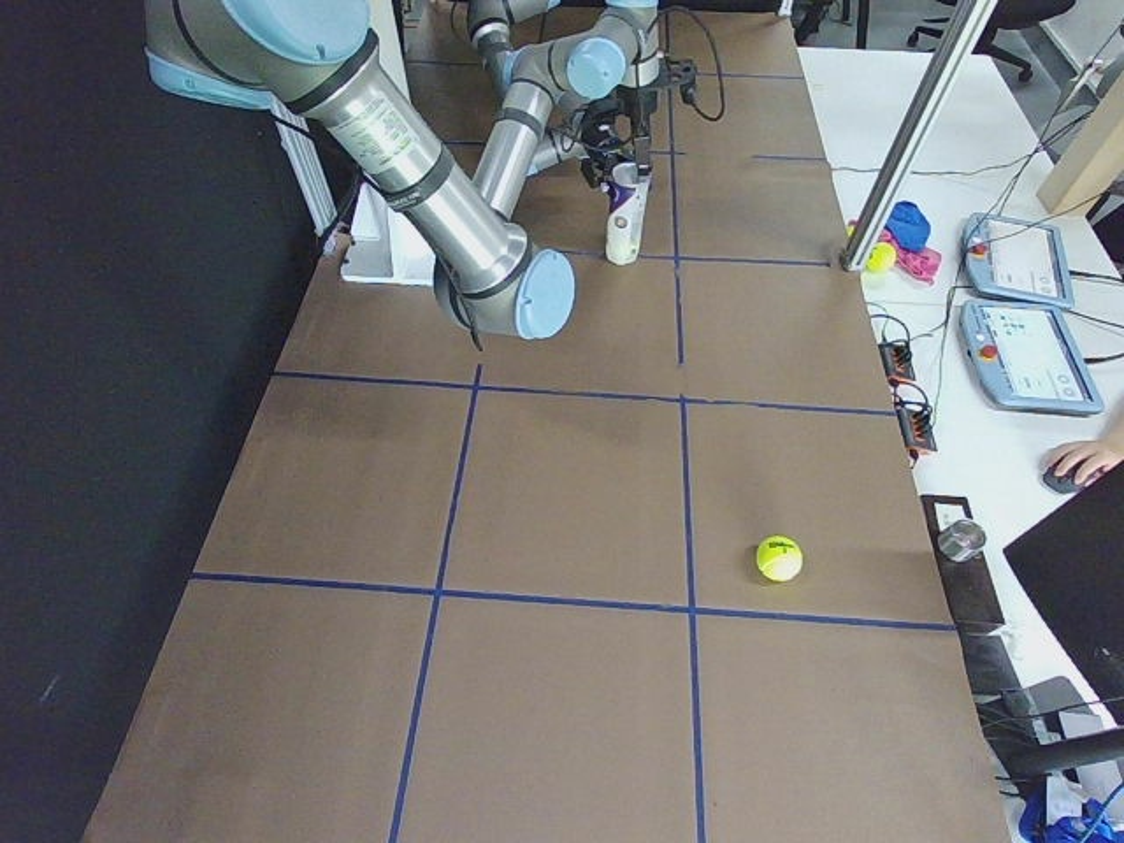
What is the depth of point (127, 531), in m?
1.013
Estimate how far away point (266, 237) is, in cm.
137.3
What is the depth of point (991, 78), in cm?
210.9
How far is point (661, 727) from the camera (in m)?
0.911
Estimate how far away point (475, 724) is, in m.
0.915
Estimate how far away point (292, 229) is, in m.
1.481
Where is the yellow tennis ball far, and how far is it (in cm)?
(778, 557), 99.9 cm
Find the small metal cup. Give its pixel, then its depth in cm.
(958, 540), 108.0 cm
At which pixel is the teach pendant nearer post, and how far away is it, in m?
(1026, 262), 1.850 m
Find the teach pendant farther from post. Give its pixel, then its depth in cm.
(1026, 359), 141.9 cm
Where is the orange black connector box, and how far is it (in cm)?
(896, 355), 138.0 cm
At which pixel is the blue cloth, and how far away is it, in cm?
(907, 222), 166.6 cm
